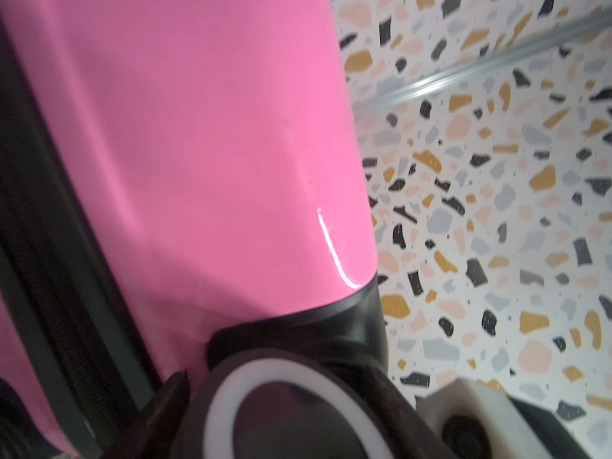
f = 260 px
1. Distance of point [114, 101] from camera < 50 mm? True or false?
False
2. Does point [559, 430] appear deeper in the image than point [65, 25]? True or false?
True
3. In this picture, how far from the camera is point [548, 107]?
Its depth is about 616 mm.
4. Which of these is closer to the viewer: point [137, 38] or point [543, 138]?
Going with point [137, 38].
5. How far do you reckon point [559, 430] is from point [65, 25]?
I'd say 196 mm.
